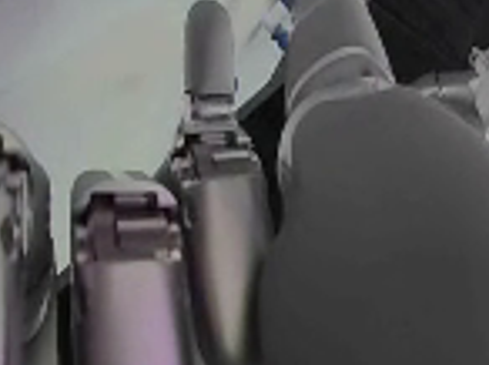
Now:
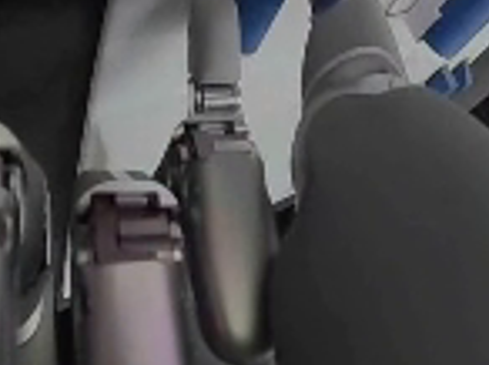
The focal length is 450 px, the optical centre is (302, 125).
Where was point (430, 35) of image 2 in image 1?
out of view
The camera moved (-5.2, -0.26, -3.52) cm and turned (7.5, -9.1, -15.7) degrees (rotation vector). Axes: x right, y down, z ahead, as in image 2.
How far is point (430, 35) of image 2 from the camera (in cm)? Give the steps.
Same point in image 1: out of view, so can't triangulate
Estimated depth ≈ 20.7 cm
